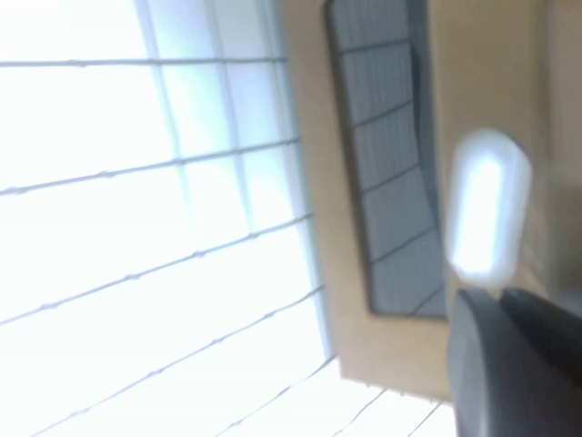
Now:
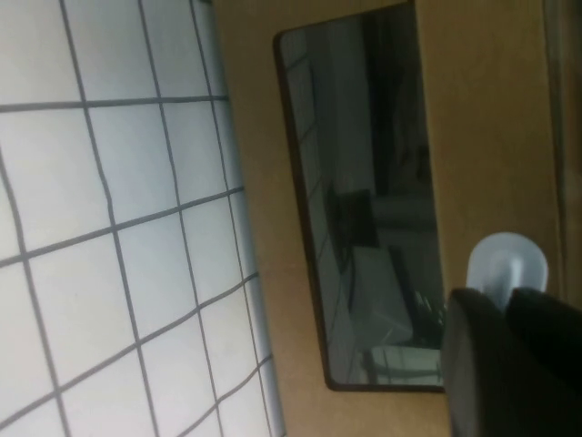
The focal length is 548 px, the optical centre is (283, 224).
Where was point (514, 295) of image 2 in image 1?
on the gripper
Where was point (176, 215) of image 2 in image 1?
[236, 157]
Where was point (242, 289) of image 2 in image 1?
[296, 225]
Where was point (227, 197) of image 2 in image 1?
[286, 146]
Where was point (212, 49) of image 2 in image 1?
[275, 17]
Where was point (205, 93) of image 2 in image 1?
[267, 55]
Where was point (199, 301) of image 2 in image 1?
[253, 230]
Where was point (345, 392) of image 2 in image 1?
[383, 320]
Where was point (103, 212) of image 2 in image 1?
[171, 147]
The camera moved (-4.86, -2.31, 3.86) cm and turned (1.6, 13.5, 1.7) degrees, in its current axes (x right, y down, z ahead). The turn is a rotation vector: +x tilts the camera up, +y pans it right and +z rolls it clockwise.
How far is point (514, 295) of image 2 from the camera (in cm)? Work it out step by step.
In image 1: it moves with the camera, so can't triangulate
Depth by eye: about 11.2 cm
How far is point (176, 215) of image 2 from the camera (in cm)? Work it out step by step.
In image 1: (236, 157)
Lens distortion: small
Without the rotation = (236, 157) rotated by (-1.6, -13.5, -1.7) degrees = (99, 173)
Disparity in x = 99 - 176 = -77 px
Pixels from centre = 99 - 283 = -184 px
Depth = (focal length * move right - pixels from centre * move ahead) / disparity = (548 * (-4.86) - (-184) * 3.86) / (-77) = (-2663.28 - (-710.24)) / (-77) = -1953.04 / (-77) = 25.4 cm
